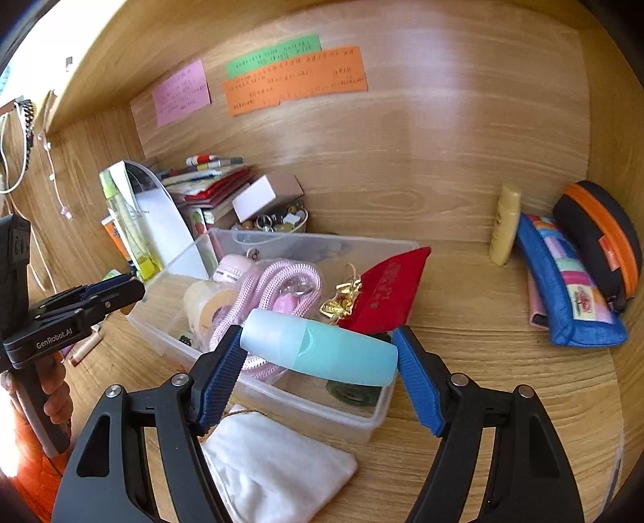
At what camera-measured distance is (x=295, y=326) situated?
0.106m

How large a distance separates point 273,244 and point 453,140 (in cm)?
25.2

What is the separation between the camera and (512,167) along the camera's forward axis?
0.736 ft

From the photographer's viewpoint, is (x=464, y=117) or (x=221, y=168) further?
(x=221, y=168)

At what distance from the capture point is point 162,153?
394mm

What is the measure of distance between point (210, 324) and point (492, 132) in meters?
0.373

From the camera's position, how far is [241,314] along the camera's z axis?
0.673 feet

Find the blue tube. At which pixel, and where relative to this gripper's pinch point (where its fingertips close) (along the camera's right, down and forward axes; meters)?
[318, 348], offset (-0.001, -0.003, -0.029)

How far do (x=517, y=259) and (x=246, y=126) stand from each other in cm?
43.1

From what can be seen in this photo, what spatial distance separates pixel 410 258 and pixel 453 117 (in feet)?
0.654

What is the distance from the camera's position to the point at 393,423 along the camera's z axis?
0.513 ft

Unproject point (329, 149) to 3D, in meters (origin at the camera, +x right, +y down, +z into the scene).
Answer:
(0.015, -0.159, 0.306)

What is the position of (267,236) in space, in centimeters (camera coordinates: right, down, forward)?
(-5.6, -3.5, 26.9)

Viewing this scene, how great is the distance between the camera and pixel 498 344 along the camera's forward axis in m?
0.182

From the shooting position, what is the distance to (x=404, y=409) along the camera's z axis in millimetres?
164

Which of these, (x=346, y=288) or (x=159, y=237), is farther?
(x=159, y=237)

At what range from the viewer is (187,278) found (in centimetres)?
27.7

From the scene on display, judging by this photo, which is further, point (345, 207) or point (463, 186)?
point (345, 207)
